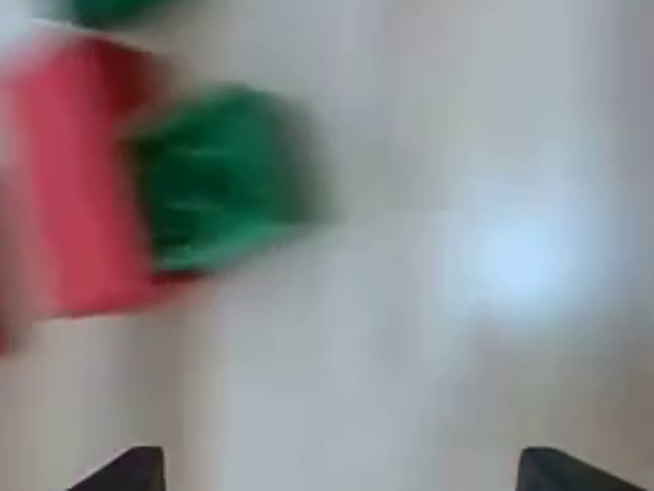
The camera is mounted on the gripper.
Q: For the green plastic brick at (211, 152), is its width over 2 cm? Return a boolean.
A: true
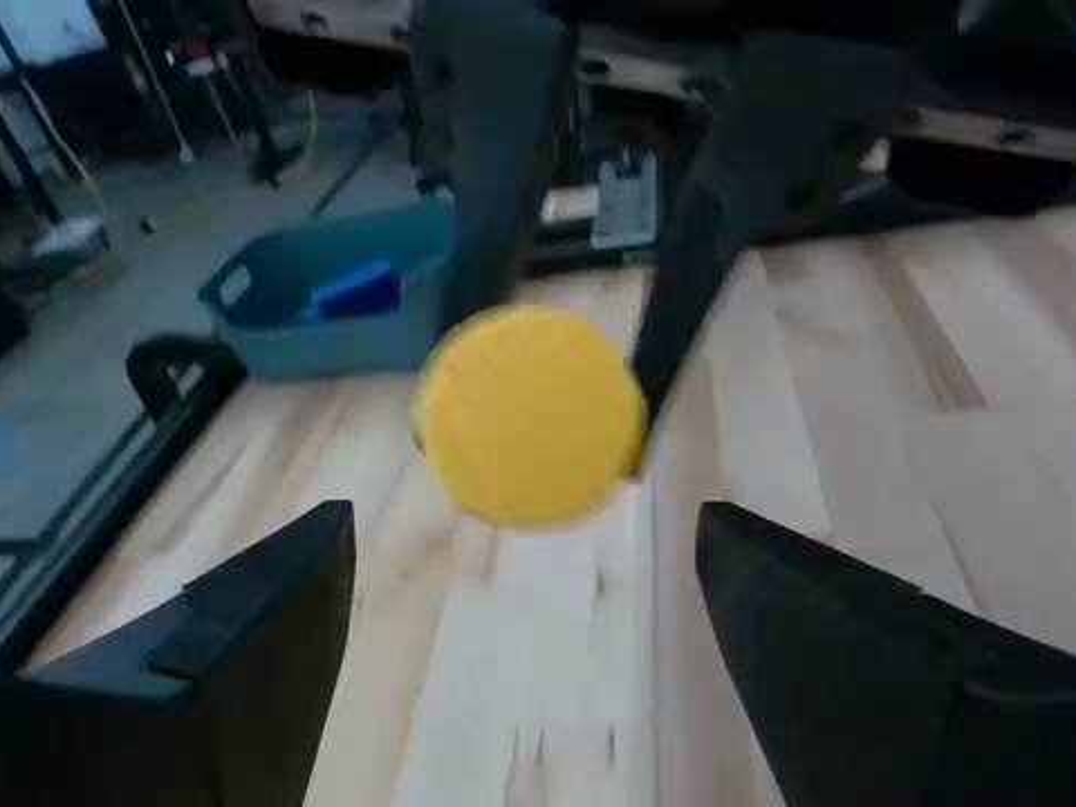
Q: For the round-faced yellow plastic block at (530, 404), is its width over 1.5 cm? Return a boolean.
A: true
